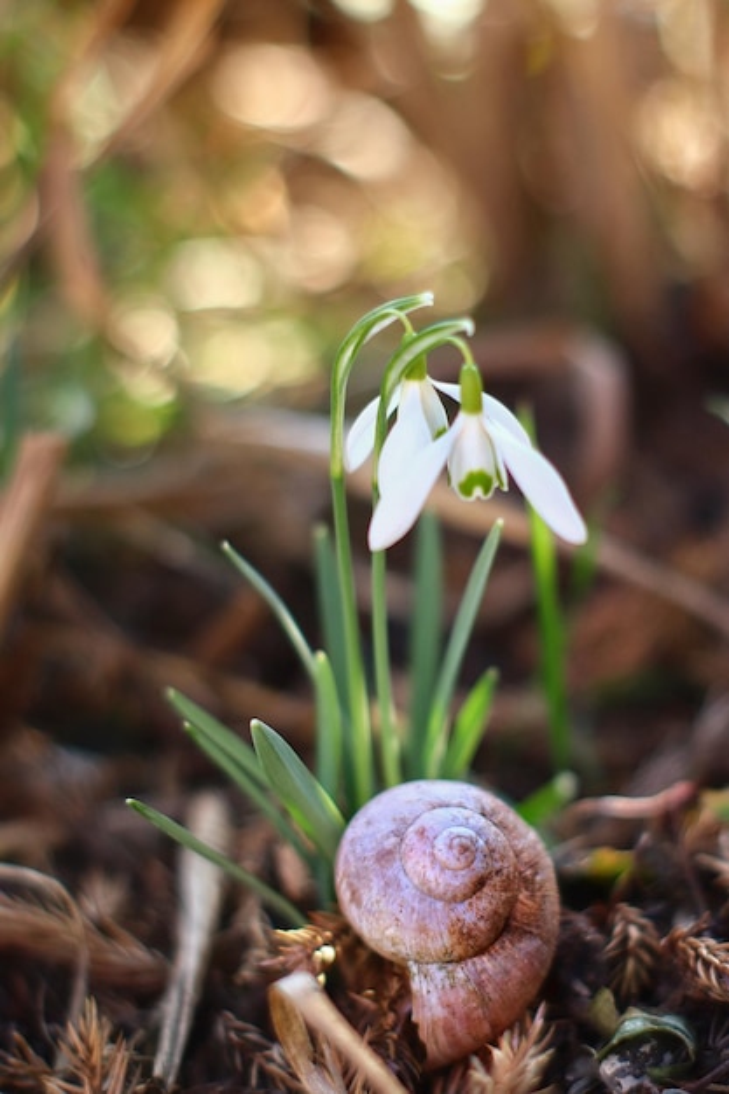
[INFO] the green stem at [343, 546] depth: 26.3 cm
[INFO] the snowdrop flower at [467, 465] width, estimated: 2.4 cm
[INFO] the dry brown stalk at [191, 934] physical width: 0.6 cm
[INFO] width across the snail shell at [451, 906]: 3.9 cm
